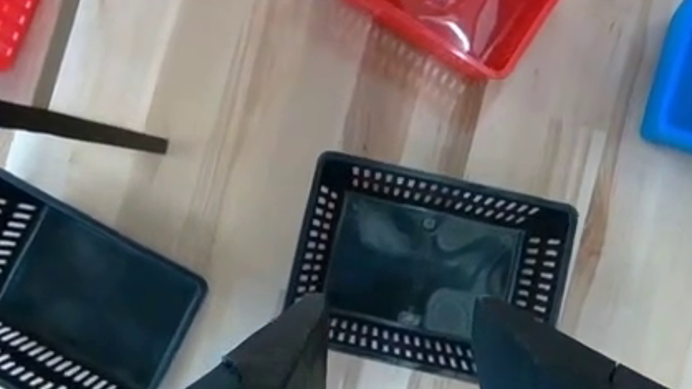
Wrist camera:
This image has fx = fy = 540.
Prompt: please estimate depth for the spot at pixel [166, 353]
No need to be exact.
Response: 33 centimeters

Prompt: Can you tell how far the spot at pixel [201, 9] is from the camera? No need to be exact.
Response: 39 centimeters

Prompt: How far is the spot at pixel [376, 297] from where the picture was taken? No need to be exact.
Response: 36 centimeters

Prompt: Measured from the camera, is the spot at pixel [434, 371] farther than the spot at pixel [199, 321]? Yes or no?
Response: No

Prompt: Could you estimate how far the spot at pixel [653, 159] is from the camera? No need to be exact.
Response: 37 centimeters

